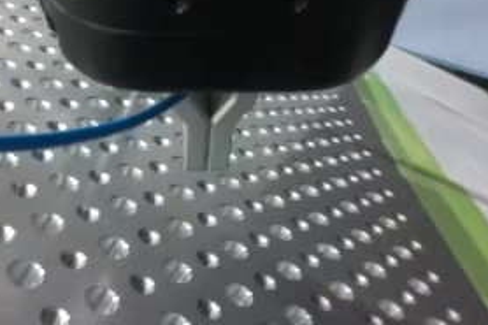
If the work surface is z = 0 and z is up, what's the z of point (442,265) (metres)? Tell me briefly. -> Its height is 0.000 m.
